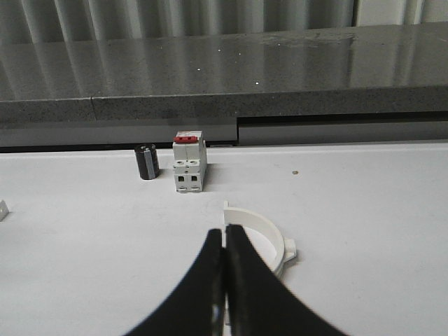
Looking at the black cylinder, how wide is it? Report lengths in centimeters. Tell me briefly.
Answer:
The real-world width of the black cylinder is close to 2.8 cm.
Length of the black cylinder? Report lengths in centimeters. Tell me briefly.
Answer:
A ruler laid along the black cylinder would read about 5.1 cm.
Estimate how far from the lens the black cylinder is. Report lengths in centimeters. Tell me briefly.
Answer:
The black cylinder lies at roughly 48.6 cm from the camera.
